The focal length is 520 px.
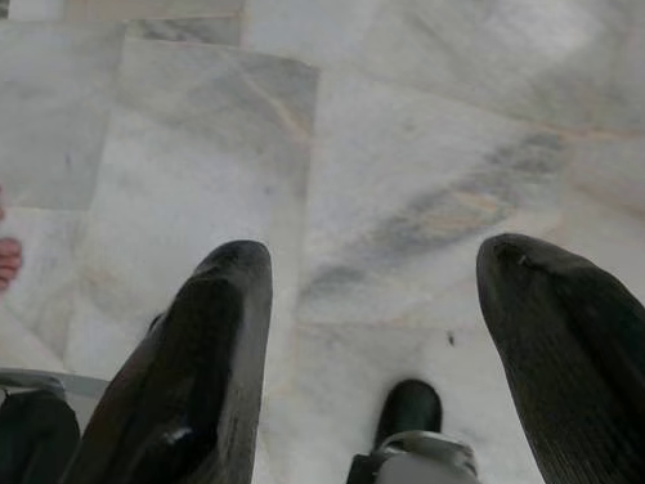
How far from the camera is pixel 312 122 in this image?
2.408 feet

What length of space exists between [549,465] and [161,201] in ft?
2.407

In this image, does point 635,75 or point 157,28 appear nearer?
point 635,75

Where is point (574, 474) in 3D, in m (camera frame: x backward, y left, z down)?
(-0.071, -0.033, 0.031)

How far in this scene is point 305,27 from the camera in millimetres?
761

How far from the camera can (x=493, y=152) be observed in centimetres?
69.1

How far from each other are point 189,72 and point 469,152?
43.4 cm

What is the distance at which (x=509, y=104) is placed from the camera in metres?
0.697

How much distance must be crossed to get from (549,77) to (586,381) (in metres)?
0.724

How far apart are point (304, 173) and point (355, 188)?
7.6 cm

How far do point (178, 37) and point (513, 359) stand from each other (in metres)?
0.836

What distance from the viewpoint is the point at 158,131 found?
2.548 feet

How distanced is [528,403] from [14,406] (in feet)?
1.103

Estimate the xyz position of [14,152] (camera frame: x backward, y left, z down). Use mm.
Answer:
(-828, 501, -146)

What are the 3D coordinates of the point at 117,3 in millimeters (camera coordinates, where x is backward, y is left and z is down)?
(-843, 342, -399)

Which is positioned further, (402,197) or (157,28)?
(157,28)

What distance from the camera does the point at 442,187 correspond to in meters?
0.692

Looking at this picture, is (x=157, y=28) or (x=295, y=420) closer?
(x=295, y=420)

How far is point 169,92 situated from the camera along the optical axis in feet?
2.586

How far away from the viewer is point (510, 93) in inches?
27.52

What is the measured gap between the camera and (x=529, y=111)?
0.693m
